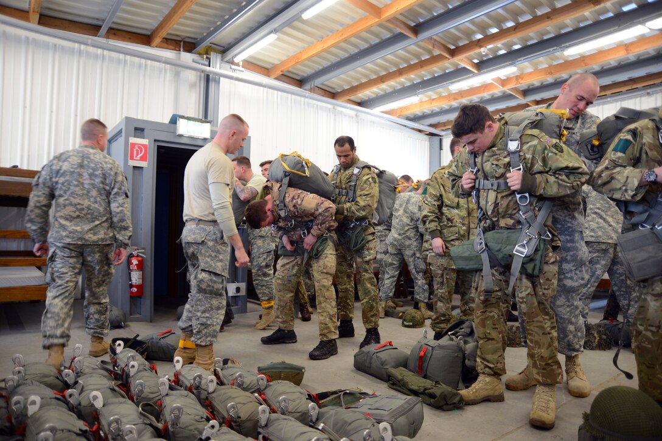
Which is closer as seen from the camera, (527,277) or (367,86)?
(527,277)

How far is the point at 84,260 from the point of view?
3523mm

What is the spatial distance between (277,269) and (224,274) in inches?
35.4

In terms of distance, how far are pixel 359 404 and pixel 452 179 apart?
1.79m

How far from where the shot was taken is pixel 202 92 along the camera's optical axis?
859cm

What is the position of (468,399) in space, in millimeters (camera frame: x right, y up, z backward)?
(860, -1124, -2707)

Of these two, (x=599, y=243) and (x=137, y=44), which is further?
(x=137, y=44)

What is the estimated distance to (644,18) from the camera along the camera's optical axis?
6441 millimetres

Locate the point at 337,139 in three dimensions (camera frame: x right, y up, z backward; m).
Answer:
(0.07, 0.79, -4.21)

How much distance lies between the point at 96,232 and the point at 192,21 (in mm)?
5503

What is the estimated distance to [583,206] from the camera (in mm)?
3689

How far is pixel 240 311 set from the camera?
575 centimetres

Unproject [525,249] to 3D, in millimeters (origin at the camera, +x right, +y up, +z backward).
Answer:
(1119, -168, -2488)

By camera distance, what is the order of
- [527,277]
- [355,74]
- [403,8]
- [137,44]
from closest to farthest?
[527,277]
[403,8]
[137,44]
[355,74]

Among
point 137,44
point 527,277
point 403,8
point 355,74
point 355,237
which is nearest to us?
point 527,277

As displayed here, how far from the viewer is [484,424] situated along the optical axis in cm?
245

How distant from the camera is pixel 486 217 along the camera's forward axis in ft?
9.20

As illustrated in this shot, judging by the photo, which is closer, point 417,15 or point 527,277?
point 527,277

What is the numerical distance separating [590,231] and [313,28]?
5.96 m

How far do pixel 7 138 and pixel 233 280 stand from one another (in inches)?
163

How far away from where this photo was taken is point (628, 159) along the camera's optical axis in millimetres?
2283

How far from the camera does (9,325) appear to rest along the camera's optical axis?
4875 mm

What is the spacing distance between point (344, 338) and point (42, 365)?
266cm
